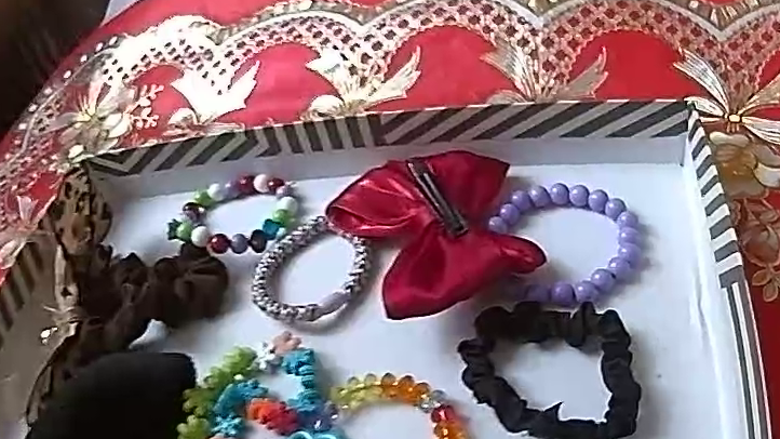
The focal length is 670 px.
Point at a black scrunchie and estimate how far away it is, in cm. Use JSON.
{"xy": [532, 323], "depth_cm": 24.6}
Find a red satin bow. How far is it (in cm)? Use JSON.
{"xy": [435, 201], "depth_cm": 27.2}
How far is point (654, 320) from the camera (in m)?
0.242
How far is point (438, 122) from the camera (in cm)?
30.3
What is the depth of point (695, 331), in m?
0.235
